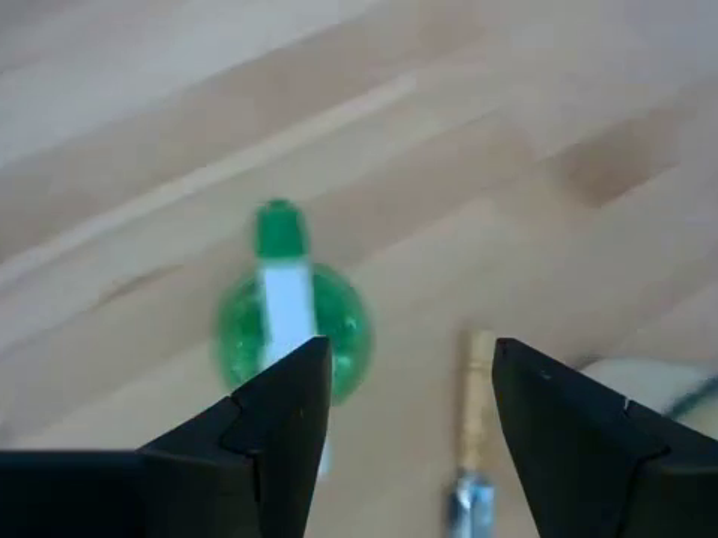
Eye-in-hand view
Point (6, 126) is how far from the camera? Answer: Depth: 274 mm.
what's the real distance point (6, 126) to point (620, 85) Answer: About 399 mm.
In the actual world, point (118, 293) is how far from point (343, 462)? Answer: Somewhere around 171 mm.
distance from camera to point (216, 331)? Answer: Depth: 294 mm.
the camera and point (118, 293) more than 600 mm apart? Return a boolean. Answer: False
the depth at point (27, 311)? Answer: Estimated at 275 mm.
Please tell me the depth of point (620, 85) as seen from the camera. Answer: That's 349 mm.
